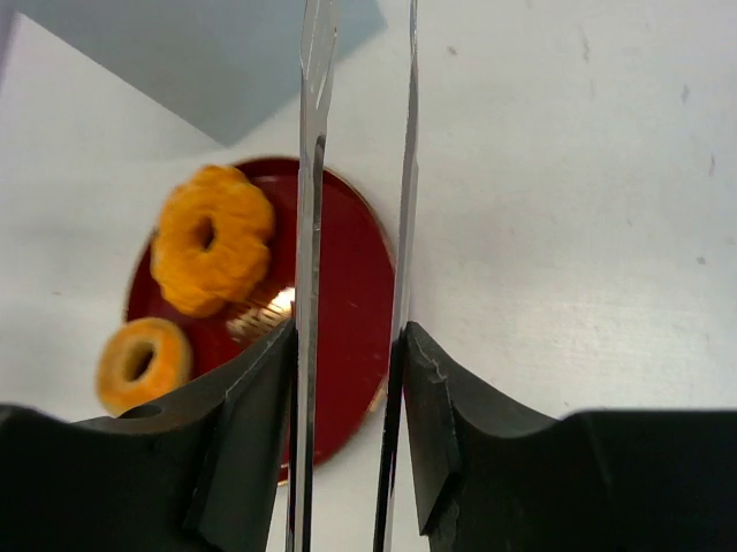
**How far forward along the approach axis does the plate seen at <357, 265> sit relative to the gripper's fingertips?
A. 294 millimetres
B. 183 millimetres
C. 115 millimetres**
B

